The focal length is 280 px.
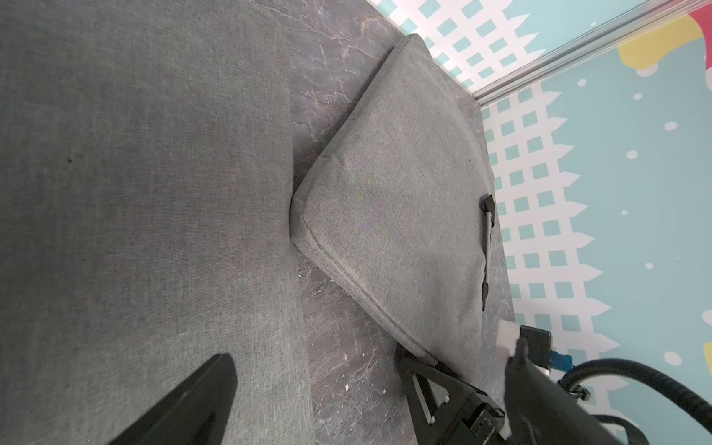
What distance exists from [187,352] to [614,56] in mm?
804

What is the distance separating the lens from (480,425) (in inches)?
9.43

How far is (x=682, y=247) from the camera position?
447 millimetres

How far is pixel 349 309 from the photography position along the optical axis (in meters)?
0.288

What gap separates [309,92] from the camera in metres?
0.300

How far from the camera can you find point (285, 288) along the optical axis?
8.04 inches

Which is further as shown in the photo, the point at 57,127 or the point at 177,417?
the point at 57,127

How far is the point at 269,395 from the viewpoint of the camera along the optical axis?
0.182m

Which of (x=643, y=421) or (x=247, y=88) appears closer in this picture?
(x=247, y=88)

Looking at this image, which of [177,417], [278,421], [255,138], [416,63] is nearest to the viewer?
[177,417]

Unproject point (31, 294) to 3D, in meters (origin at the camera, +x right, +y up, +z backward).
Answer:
(-0.132, -0.027, -0.120)

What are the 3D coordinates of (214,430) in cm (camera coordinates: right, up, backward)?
(-4.5, -6.1, -9.3)

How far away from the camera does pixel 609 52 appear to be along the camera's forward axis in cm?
53.6

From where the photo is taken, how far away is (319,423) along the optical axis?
244 mm

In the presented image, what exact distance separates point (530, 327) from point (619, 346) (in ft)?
1.309

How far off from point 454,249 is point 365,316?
0.532ft

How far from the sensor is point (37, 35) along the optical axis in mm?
136

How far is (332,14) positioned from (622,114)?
57.0 centimetres

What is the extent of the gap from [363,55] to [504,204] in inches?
18.97

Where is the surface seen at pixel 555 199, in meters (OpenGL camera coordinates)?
(0.427, 0.048, -0.587)

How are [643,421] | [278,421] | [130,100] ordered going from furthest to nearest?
[643,421], [278,421], [130,100]

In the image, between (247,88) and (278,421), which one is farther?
(247,88)

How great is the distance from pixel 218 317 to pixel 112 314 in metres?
0.048
